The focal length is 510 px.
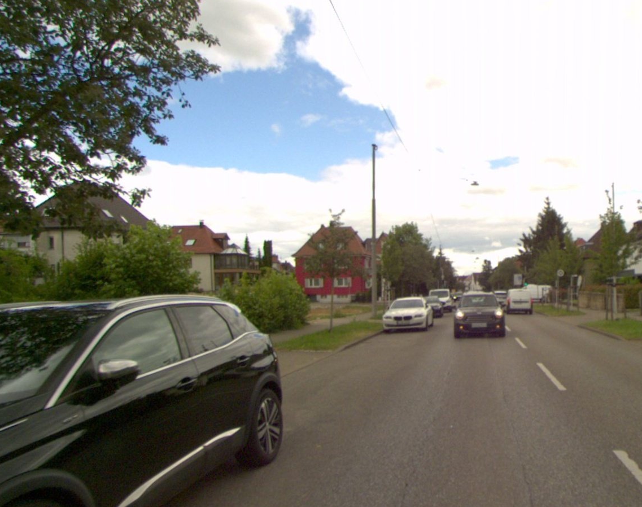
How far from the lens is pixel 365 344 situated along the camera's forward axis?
18.0 meters

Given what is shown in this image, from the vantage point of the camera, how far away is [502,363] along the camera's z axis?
10791 millimetres

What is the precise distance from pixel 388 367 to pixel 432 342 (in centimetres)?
548

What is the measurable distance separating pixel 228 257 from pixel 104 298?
2734 inches

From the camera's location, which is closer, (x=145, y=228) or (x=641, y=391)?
(x=641, y=391)

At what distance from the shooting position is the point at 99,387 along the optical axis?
17.3 feet

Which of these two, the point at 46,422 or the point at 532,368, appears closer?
the point at 46,422

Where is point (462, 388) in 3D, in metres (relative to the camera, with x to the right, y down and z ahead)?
(2.45, 2.33, 8.50)

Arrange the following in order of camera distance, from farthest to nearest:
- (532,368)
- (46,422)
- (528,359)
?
(528,359) > (532,368) > (46,422)

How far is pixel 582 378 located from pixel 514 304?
82.6ft

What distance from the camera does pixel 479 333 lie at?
1860cm

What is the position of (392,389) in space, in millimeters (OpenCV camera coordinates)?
(1302, 2414, 9031)

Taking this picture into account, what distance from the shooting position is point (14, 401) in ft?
14.2

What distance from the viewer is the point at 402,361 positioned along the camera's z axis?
41.5 ft

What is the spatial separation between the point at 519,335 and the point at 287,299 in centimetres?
1030

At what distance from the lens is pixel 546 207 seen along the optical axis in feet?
239

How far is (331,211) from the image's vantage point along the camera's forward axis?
68.6 ft

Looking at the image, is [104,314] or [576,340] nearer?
[576,340]

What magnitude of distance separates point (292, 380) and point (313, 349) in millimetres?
4898

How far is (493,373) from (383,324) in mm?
16809

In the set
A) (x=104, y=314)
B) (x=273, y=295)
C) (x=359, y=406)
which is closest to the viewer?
(x=359, y=406)

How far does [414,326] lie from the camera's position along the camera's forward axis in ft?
68.0

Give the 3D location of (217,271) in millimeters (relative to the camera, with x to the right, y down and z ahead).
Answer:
(-14428, 3023, 87446)
